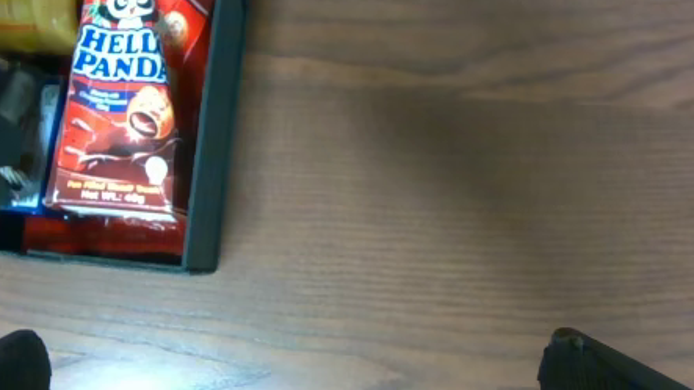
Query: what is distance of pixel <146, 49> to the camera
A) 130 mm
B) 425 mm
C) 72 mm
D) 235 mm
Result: D) 235 mm
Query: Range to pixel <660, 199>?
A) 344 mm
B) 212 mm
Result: A) 344 mm
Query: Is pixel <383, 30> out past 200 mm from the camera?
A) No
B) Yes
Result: B) Yes
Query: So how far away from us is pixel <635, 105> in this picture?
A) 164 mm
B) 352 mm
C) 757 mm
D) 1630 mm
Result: B) 352 mm
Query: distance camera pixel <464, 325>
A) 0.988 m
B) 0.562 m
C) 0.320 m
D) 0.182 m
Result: C) 0.320 m
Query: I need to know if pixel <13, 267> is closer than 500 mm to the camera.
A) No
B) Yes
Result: B) Yes
